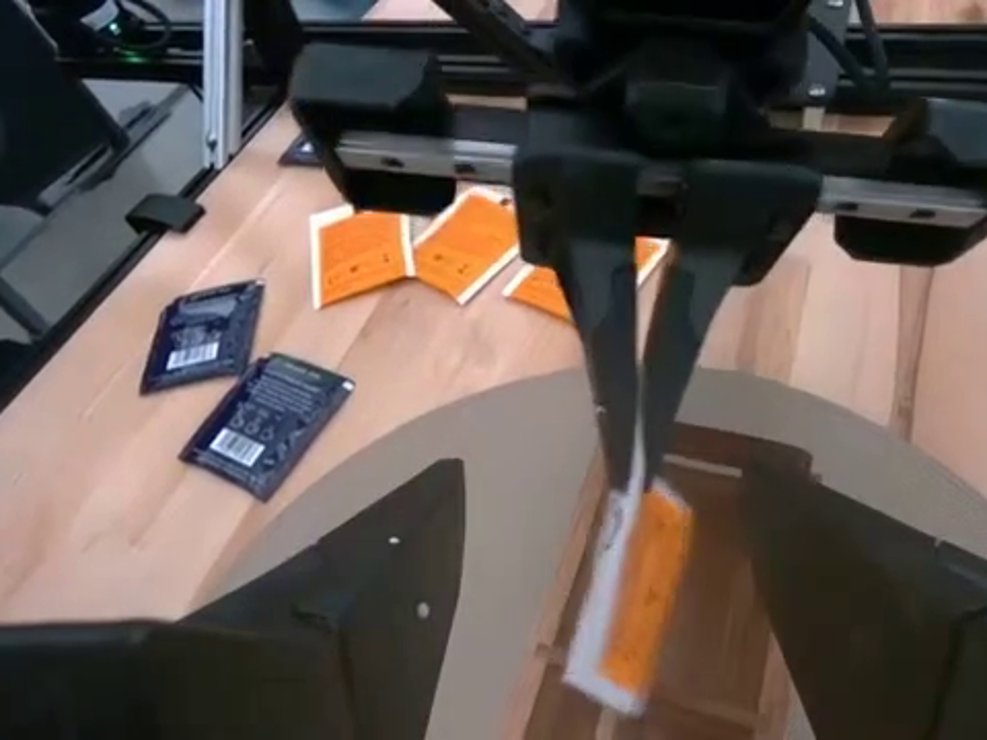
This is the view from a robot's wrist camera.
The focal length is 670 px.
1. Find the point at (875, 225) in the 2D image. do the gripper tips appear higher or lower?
lower
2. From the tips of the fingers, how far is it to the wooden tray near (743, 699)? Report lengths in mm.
approximately 130 mm
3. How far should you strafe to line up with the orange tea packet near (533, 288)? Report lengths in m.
0.018 m to the left
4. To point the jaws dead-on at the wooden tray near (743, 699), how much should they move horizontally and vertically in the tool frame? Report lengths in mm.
49 mm to the right, then 106 mm down
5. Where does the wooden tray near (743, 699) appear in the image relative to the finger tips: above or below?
below
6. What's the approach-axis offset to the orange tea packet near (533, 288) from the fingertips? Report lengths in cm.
approximately 27.1 cm
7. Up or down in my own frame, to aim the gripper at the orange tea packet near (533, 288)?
down
